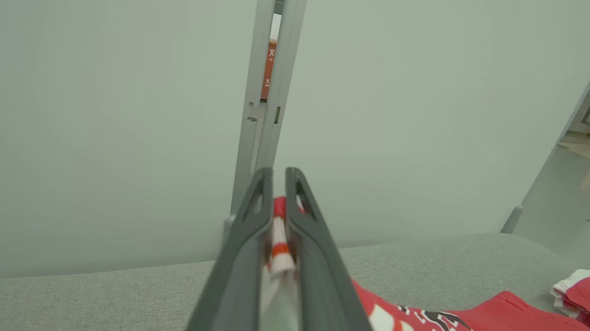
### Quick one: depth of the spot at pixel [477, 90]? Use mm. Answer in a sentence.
The spot at pixel [477, 90] lies at roughly 764 millimeters from the camera.

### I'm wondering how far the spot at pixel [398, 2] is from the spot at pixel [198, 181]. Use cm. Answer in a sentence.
In the real scene, the spot at pixel [198, 181] and the spot at pixel [398, 2] are separated by 53.5 centimeters, point to point.

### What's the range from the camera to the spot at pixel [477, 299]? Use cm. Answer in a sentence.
The spot at pixel [477, 299] is at a depth of 40.3 centimeters.

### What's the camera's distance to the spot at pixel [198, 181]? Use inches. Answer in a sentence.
Along the camera's viewing axis, the spot at pixel [198, 181] is 23.6 inches out.

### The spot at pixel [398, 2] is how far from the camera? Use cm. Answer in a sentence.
The depth of the spot at pixel [398, 2] is 58.4 centimeters.

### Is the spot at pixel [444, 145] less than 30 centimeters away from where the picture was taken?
no

